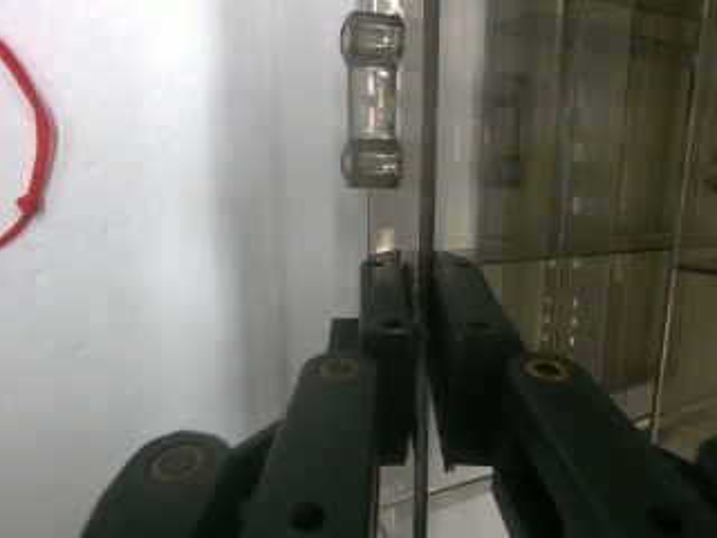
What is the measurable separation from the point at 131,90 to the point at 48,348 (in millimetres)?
70

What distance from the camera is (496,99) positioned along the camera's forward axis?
163 mm

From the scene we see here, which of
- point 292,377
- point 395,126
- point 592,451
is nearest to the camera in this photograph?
point 592,451

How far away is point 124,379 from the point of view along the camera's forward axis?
0.447ft

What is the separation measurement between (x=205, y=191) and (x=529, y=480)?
0.11m

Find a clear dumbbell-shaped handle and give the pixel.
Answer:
(373, 101)

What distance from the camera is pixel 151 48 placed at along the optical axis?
0.13m

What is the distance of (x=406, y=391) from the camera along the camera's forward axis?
79 millimetres

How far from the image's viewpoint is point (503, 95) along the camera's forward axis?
161mm

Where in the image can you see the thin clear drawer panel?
[429,135]

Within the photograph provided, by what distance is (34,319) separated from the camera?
0.408 ft

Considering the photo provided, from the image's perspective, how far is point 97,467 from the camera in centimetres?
13.7

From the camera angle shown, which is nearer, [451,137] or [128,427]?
[128,427]

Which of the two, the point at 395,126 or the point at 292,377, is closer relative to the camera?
the point at 395,126

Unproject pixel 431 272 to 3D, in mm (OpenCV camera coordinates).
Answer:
(16, 1, 107)

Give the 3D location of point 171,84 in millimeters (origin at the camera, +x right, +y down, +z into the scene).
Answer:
(-49, -49, 129)

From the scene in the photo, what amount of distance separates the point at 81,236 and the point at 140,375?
0.04 m

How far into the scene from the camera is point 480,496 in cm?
20.6
